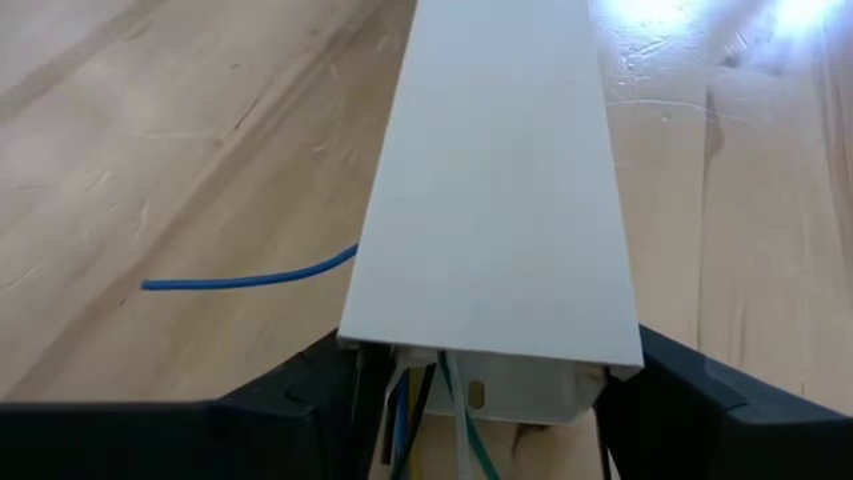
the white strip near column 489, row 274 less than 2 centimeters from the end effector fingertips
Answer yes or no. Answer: no
